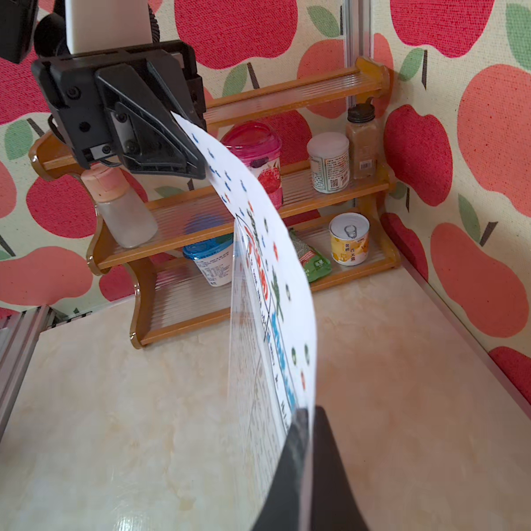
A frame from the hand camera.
| forward gap from fingertips along the approach axis to the pink-lidded cup | 38.8 centimetres. |
| finger alignment to the pink-lidded cup | Left: 8.1 centimetres, up: 3.6 centimetres. |
